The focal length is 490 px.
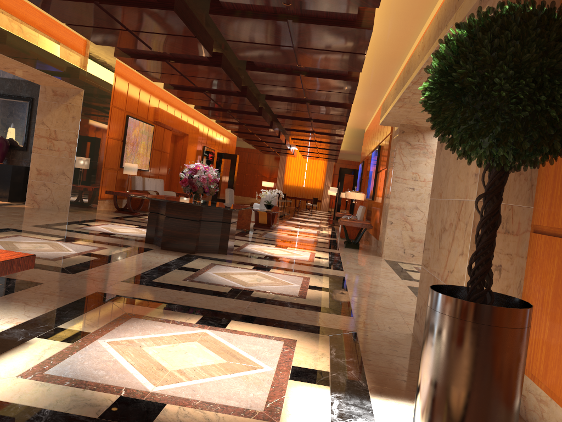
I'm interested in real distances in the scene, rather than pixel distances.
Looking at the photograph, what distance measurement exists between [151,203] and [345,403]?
5.60 m

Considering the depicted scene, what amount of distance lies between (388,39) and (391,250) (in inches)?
162

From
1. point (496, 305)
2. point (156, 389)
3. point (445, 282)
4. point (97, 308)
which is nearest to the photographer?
point (496, 305)

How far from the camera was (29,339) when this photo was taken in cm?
298

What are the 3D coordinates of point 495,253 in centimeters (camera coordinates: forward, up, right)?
(295, -38, 131)

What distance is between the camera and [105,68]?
38.2 ft

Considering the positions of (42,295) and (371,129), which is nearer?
(42,295)

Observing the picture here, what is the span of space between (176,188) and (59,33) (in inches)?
371

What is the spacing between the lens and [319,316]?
4.46 m

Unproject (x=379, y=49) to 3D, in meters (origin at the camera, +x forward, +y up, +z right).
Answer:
(9.86, 2.88, 2.00)

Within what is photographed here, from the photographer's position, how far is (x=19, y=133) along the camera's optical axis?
1204cm

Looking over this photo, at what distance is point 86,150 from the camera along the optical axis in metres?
11.3

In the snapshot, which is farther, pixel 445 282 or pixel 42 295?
pixel 42 295

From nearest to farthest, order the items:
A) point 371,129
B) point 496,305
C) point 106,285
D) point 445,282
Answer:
point 496,305
point 445,282
point 106,285
point 371,129

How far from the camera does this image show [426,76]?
6073 mm

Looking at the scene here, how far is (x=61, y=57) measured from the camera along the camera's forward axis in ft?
32.6

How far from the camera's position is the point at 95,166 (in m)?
11.8

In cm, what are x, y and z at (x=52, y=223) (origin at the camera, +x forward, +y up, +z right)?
(857, -56, -403)

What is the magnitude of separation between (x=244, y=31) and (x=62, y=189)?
6.27 m

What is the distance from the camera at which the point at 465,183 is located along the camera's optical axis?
10.6 feet

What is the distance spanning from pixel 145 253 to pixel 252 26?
3443 millimetres

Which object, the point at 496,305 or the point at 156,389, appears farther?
the point at 156,389

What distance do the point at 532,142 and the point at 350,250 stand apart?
873 cm
